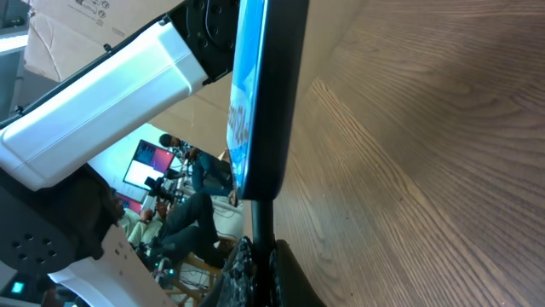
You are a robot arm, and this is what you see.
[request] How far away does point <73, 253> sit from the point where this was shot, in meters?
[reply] The depth is 0.246 m.
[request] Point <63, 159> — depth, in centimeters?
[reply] Maybe 23.0 cm.
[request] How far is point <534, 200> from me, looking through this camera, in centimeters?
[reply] Somewhere near 22.4 cm.
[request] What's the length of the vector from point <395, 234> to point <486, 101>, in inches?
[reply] My estimate is 7.0 in.
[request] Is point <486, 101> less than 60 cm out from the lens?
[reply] Yes.
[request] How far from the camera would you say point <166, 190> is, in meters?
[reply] Roughly 2.745 m.
